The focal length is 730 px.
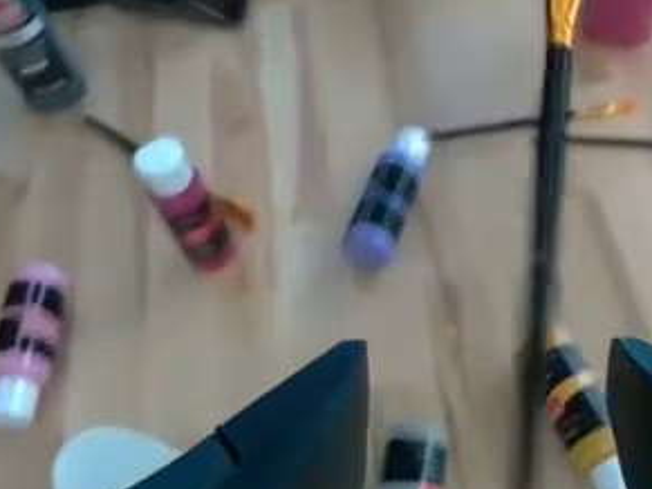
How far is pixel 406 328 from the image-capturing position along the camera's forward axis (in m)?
0.446

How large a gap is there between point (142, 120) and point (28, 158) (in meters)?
0.088

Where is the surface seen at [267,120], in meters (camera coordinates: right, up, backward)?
(-0.042, 0.094, -0.567)

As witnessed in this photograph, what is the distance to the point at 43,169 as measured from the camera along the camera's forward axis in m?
0.577

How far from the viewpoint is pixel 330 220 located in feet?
1.647

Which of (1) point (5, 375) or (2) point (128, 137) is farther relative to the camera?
(2) point (128, 137)

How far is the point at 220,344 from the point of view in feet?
1.524

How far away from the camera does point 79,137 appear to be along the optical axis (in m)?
0.590

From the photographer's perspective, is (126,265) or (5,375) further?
(126,265)

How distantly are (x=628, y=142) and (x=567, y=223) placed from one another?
8.3 cm

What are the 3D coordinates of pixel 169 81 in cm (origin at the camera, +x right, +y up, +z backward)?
(-12.2, 13.0, -61.0)

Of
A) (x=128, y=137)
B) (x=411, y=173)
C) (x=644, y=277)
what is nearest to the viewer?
(x=644, y=277)

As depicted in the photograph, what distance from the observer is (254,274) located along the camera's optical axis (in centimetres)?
48.9

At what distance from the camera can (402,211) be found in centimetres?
46.4

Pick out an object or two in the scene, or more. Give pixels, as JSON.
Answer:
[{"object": "paintbrush", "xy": [541, 238]}]

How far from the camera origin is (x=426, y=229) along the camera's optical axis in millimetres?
484

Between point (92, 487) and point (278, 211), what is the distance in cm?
22.0

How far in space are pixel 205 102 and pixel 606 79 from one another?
31.0 centimetres
